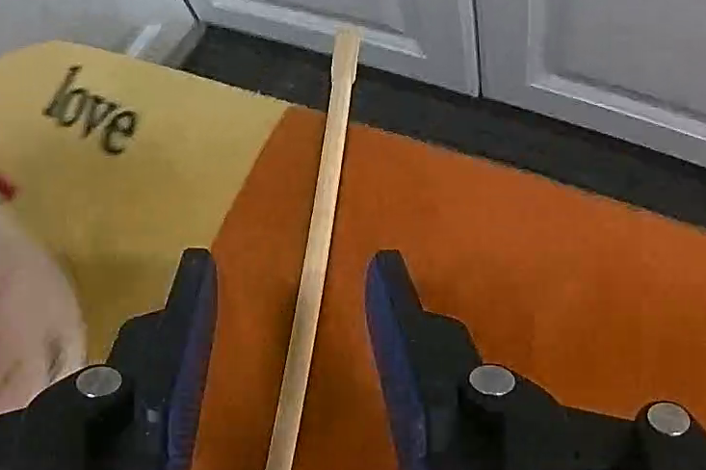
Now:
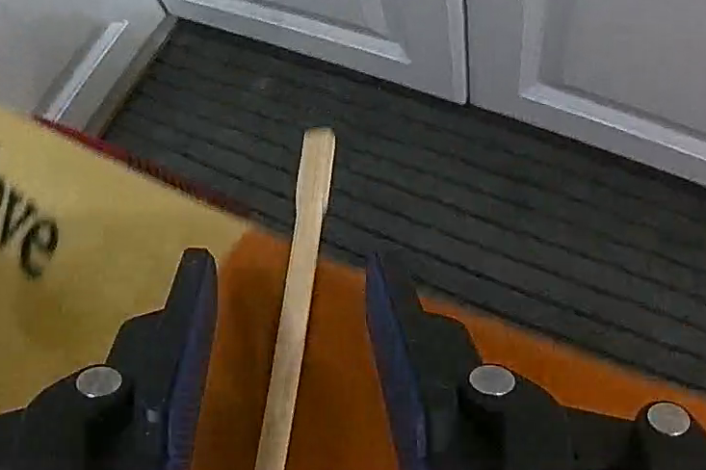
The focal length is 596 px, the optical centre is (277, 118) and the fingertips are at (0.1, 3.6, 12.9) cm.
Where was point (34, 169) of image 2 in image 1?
[113, 81]
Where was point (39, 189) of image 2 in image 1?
[119, 94]
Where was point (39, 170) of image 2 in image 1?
[119, 82]
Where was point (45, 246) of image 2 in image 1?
[125, 131]
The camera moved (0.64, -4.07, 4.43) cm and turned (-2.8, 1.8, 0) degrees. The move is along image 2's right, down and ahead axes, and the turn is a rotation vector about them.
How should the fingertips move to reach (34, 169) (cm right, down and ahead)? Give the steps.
In image 1: (113, 81)
Lens distortion: large, but it mostly cancels out here
Corrected for the turn = (113, 81) rotated by (2.8, -1.8, 0) degrees = (92, 51)
Shift in y = 51 − 169 = -118 px
Pixels from centre = 51 − 118 = -67 px
Depth = (focal length × move down − pixels from centre × move ahead) / shift = (596 × (-4.07) − (-67) × 4.43) / (-118) = (-2425.72 − (-296.81)) / (-118) = -2128.91 / (-118) = 18.0 cm
Right of the camera ≈ -7.9 cm
Down from the camera ≈ 1.7 cm
From the fingertips = (right, down, depth) − fingertips = (-7.9, 1.7, 18.0) − (0.1, 3.6, 12.9) = (-8.0, -1.9, 5.1) cm
Would closing now pinch that exact spot? no
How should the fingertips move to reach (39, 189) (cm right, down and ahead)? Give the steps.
In image 1: (119, 94)
Lens distortion: large, but it mostly cancels out here
Corrected for the turn = (119, 94) rotated by (2.8, -1.8, 0) degrees = (98, 64)
Shift in y = 64 − 189 = -125 px
Pixels from centre = 64 − 118 = -54 px
Depth = (focal length × move down − pixels from centre × move ahead) / shift = (596 × (-4.07) − (-54) × 4.43) / (-125) = (-2425.72 − (-239.22)) / (-125) = -2186.5 / (-125) = 17.5 cm
Right of the camera ≈ -7.4 cm
Down from the camera ≈ 2.2 cm
From the fingertips = (right, down, depth) − fingertips = (-7.4, 2.2, 17.5) − (0.1, 3.6, 12.9) = (-7.5, -1.4, 4.6) cm
Would closing now pinch that exact spot? no
